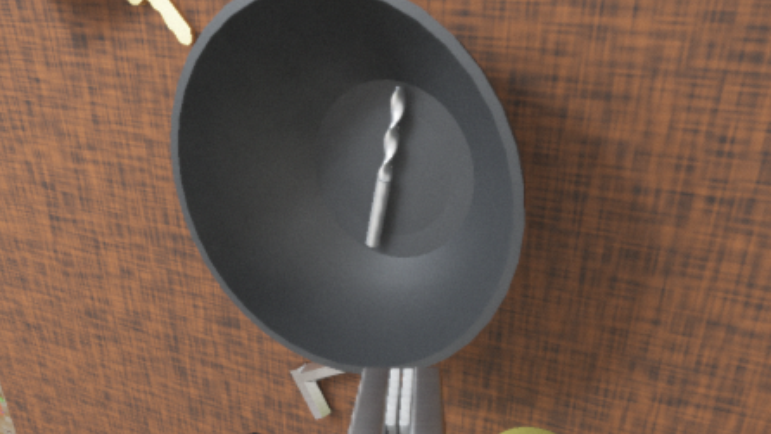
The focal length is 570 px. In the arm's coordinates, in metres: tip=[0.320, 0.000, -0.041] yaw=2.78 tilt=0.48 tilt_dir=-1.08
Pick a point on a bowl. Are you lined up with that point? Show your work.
Bowl: pixel (315, 165)
Going straight down, the gripper lands at: (477, 300)
Error right in the image ≈ -0.075 m
Error up in the image ≈ 0.032 m
Image right, in the arm's axes = (cos(yaw), sin(yaw)) = (cos(2.78), sin(2.78)) = (-0.935, 0.354)
Image up, in the arm's axes = (-sin(yaw), cos(yaw)) = (-0.354, -0.935)
Move = error right × image right + error up × image up = -0.075 × (-0.935, 0.354) + 0.032 × (-0.354, -0.935) = (0.059, -0.056) m
New position = tip + move = (0.320, 0.000) + (0.059, -0.056) = (0.379, -0.056) m
Length of the move = √(0.059² + (-0.056)²) = 0.081 m
Lined up (within 0.02 m)? 0.081 ≥ 0.02, so no
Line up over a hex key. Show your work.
Hex key: pixel (313, 388)
Going straight down, the gripper lands at: (477, 300)
Error right in the image ≈ -0.085 m
Error up in the image ≈ -0.070 m
Image right, in the arm's axes = (cos(yaw), sin(yaw)) = (cos(2.78), sin(2.78)) = (-0.935, 0.354)
Image up, in the arm's axes = (-sin(yaw), cos(yaw)) = (-0.354, -0.935)
Move = error right × image right + error up × image up = -0.085 × (-0.935, 0.354) + (-0.070) × (-0.354, -0.935) = (0.104, 0.035) m
New position = tip + move = (0.320, 0.000) + (0.104, 0.035) = (0.424, 0.035) m
Length of the move = √(0.104² + 0.035²) = 0.110 m
Lined up to begin with (within 0.02 m)? 0.110 ≥ 0.02, so no
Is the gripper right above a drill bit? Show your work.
Drill bit: pixel (386, 170)
Going straight down, the gripper lands at: (477, 300)
Error right in the image ≈ -0.043 m
Error up in the image ≈ 0.033 m
Image right, in the arm's axes = (cos(yaw), sin(yaw)) = (cos(2.78), sin(2.78)) = (-0.935, 0.354)
Image up, in the arm's axes = (-sin(yaw), cos(yaw)) = (-0.354, -0.935)
Move = error right × image right + error up × image up = -0.043 × (-0.935, 0.354) + 0.033 × (-0.354, -0.935) = (0.029, -0.046) m
New position = tip + move = (0.320, 0.000) + (0.029, -0.046) = (0.349, -0.046) m
Length of the move = √(0.029² + (-0.046)²) = 0.054 m
Lined up (within 0.02 m)? 0.054 ≥ 0.02, so no
